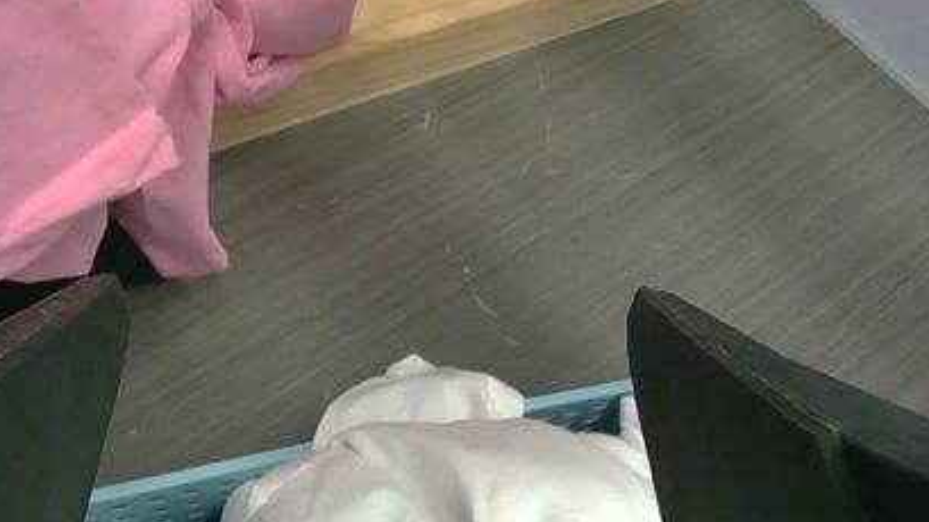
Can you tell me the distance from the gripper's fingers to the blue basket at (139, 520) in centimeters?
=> 30.0 cm
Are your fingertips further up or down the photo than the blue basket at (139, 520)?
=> up
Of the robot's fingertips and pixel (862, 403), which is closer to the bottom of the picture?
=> pixel (862, 403)
